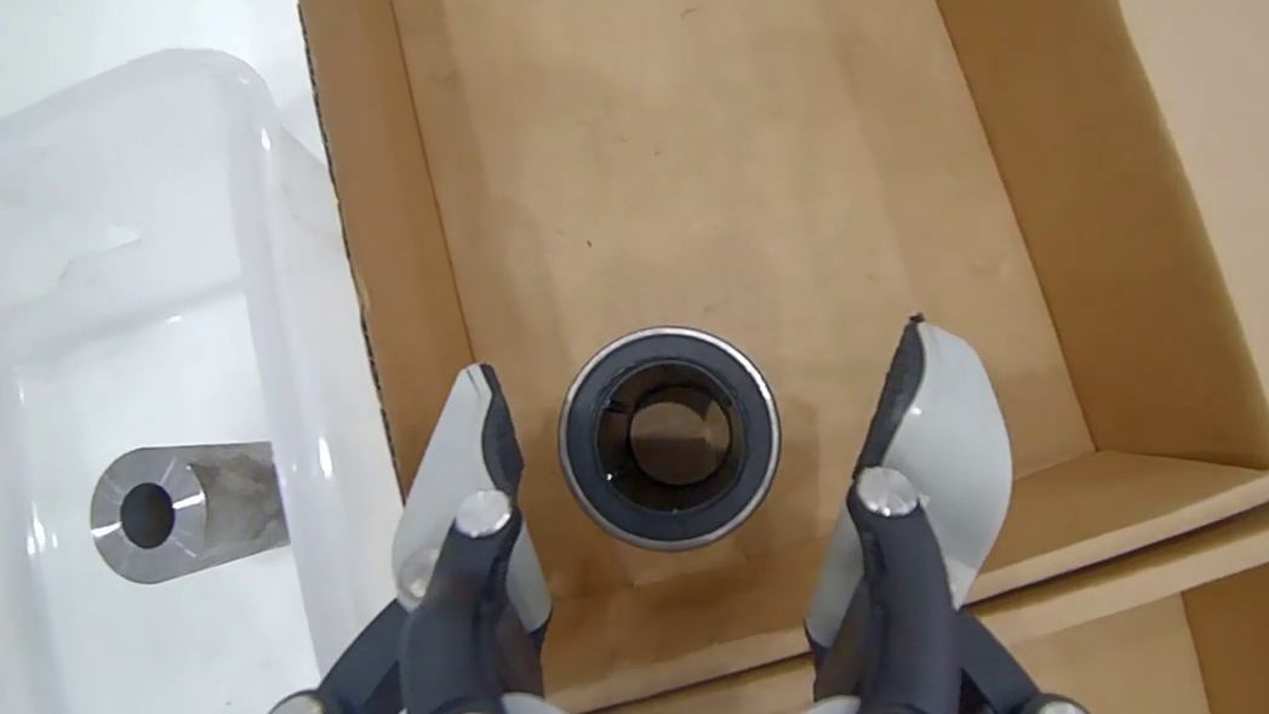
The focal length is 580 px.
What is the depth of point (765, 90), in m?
0.212
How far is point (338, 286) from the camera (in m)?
0.131
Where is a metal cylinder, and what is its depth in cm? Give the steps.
Pixel: (184, 509)
Edges: (171, 446), (198, 572)
Size in pixels = sqrt((198 - 171)^2 + (572 - 446)^2) = 129 px
Physical size: about 3.6 cm
Distance from the camera = focal length * physical size / size in pixels = 580 * 3.6 / 129 = 16.2 cm
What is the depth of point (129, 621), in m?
0.198
